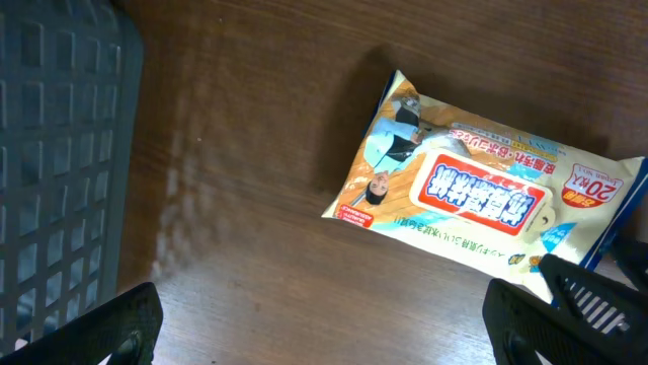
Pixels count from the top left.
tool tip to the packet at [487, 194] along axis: 6 inches
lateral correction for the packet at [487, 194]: right
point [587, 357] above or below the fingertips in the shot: below
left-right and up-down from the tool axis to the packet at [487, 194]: right 5 inches / down 2 inches
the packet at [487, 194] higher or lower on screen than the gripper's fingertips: higher
